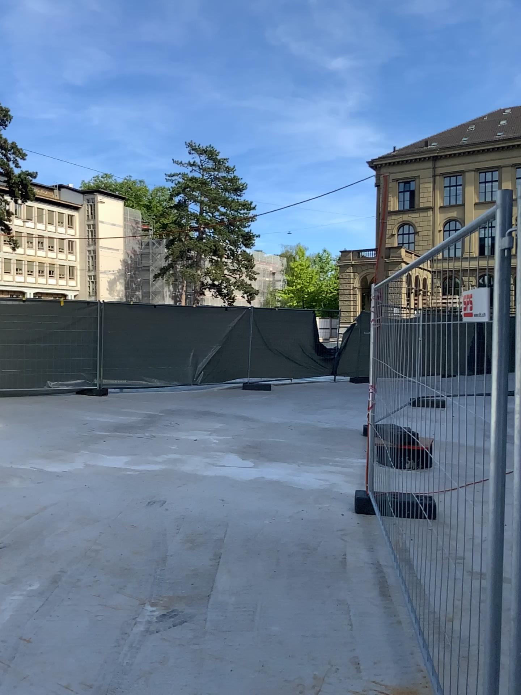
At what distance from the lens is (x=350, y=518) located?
4.80m

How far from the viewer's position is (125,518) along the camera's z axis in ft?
15.1

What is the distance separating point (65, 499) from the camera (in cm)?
497

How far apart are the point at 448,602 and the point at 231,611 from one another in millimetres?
1220

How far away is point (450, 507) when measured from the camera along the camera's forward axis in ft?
10.5

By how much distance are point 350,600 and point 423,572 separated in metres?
0.61

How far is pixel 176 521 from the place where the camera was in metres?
4.61

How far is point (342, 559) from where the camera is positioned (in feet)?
13.0

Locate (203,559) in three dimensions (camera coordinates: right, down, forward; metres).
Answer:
(-0.38, 1.49, 3.92)

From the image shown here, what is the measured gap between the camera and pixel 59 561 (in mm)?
3824

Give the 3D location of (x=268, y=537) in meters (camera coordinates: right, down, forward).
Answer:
(0.07, 1.50, 4.36)

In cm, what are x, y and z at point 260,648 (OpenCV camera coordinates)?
(1, 154, 287)

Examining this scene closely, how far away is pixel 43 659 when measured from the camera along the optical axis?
274 centimetres

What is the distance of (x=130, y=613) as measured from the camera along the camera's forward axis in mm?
3176
